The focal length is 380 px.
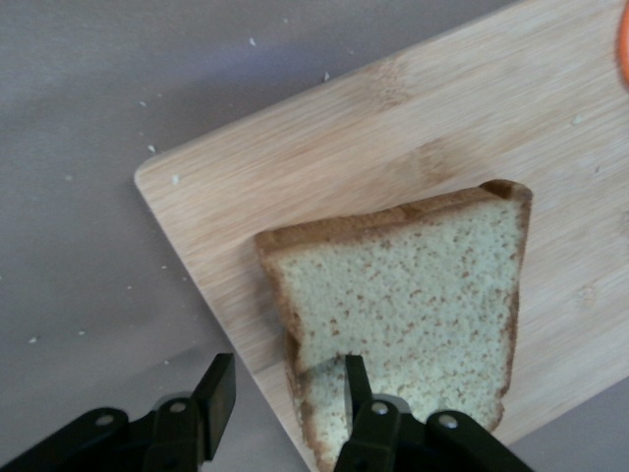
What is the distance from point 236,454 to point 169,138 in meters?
0.164

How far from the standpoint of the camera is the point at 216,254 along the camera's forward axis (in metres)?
0.152

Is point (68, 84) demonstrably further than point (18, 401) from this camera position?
No

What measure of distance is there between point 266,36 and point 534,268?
170mm

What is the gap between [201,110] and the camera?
0.145 metres

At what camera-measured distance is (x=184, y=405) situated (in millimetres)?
115

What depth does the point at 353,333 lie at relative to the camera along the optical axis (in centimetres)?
15.8

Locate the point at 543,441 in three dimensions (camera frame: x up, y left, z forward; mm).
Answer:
(-142, -158, 264)

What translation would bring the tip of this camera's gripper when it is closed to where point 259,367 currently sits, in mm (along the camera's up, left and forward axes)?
(0, 15, 10)

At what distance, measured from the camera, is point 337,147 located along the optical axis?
0.150 m

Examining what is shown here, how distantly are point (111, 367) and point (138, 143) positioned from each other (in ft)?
0.327

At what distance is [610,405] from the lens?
0.268m

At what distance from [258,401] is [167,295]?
75 millimetres

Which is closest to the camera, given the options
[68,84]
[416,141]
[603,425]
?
[68,84]

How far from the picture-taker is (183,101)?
0.468 feet

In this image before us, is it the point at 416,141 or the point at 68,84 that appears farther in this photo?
the point at 416,141

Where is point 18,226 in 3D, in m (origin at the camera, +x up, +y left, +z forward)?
(0.004, 0.112, 0.142)

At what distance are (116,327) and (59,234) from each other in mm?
46

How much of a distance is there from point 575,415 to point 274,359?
22.9cm

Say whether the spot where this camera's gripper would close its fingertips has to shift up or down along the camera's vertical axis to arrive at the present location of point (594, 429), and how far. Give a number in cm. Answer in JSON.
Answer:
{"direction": "down", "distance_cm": 7.9}

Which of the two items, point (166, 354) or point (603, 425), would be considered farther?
point (603, 425)

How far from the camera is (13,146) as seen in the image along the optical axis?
0.437 ft

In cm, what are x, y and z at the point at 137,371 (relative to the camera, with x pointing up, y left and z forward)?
(-6.1, 8.2, 17.2)

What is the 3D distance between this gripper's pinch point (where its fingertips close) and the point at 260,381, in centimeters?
2.1

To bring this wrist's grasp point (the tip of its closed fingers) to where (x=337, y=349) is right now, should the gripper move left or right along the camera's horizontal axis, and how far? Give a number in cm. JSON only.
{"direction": "right", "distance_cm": 1.9}

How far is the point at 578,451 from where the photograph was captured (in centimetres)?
27.8

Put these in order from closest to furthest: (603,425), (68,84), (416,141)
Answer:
(68,84)
(416,141)
(603,425)
